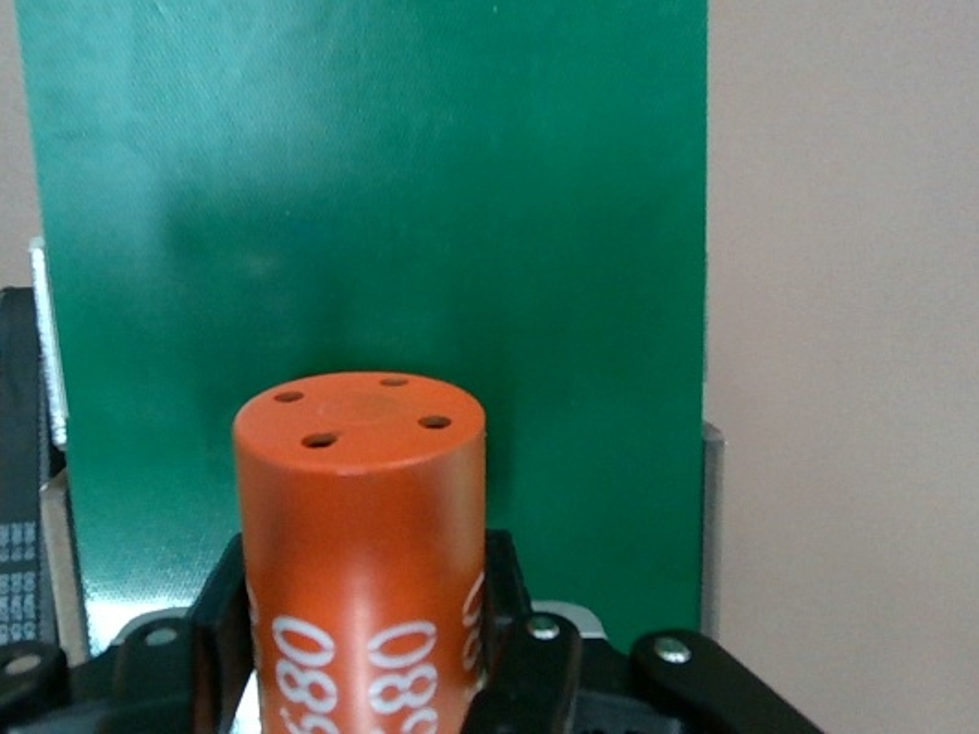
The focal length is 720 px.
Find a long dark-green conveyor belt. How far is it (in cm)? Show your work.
Location: (357, 127)
Edge pixels: (46, 250), (703, 250)
Apparent size = 703 - 46 = 657 px
Actual size: about 14.4 cm
Distance = focal length * actual size / apparent size = 720 * 14.4 / 657 = 15.8 cm
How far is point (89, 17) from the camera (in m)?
0.146
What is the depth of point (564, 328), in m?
0.163
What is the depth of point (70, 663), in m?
0.165
